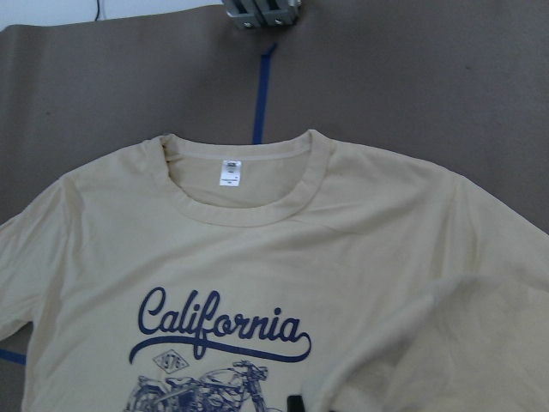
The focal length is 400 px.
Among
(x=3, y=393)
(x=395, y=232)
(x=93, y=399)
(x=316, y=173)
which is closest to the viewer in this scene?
(x=395, y=232)

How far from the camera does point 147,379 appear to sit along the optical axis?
38.0 cm

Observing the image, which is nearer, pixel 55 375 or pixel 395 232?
pixel 395 232

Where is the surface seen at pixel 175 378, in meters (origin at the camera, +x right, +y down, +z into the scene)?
(-0.094, 0.163, 0.372)

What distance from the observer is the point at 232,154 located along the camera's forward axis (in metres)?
0.396

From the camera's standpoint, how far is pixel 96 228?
432 millimetres

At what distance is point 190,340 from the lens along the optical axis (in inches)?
14.76

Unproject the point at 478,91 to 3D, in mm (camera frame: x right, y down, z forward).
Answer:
(171, -96, 335)

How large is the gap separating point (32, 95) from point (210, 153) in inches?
10.64

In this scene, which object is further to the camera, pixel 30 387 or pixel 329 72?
pixel 30 387

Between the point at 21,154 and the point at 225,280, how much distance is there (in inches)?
12.44

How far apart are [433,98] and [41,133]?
444 millimetres

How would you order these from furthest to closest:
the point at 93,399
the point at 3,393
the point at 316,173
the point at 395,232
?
the point at 3,393 > the point at 93,399 > the point at 316,173 > the point at 395,232

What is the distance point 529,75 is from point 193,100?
31.1cm

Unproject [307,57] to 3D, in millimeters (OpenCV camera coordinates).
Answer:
(31, -144, 388)

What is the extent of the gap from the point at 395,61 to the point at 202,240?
248 mm

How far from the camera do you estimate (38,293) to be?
442 millimetres

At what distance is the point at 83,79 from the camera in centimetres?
47.5

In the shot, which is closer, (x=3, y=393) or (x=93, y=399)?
(x=93, y=399)

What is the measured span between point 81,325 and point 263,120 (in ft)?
0.941

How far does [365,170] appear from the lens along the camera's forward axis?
0.352 meters

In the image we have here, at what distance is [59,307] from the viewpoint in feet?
1.409

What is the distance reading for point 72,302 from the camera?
0.425m
